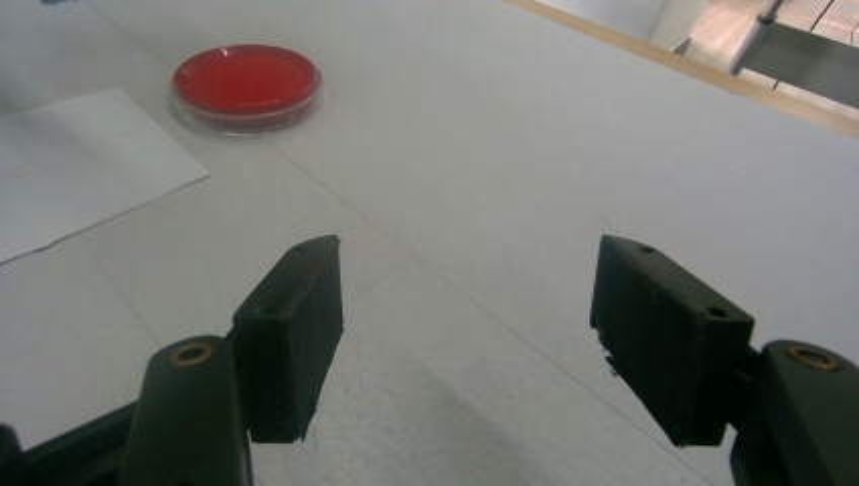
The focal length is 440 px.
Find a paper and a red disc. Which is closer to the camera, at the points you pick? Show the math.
Paper: at (94, 160), depth ≈ 20.4 cm
Red disc: at (238, 79), depth ≈ 24.4 cm
Comparison: 20.4 < 24.4
Closer: paper
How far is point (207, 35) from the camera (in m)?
0.306
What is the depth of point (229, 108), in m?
0.220
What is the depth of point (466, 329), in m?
0.162
